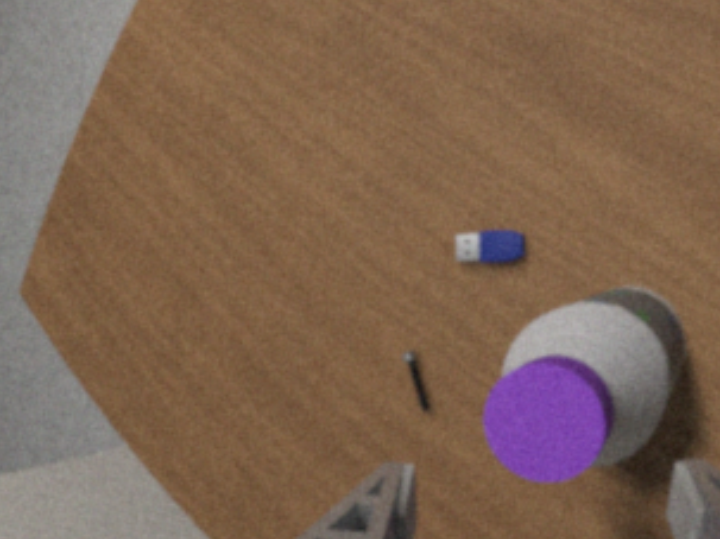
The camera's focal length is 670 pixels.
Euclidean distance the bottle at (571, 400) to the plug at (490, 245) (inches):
5.8
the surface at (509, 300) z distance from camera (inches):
11.6
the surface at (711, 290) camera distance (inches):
9.8
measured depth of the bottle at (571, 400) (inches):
5.8
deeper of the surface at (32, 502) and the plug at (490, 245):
surface at (32, 502)
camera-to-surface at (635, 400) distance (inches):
6.5
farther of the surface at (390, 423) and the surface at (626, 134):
surface at (390, 423)
